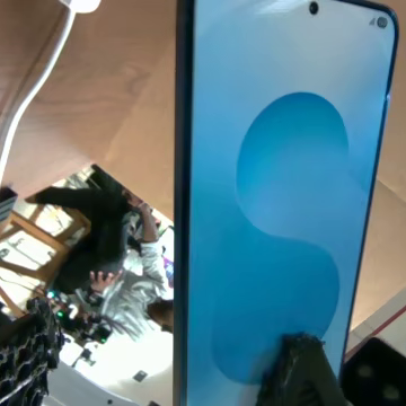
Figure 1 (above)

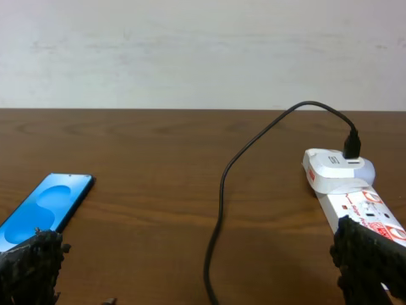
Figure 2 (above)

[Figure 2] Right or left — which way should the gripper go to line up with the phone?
left

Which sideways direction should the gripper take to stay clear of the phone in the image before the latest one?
left

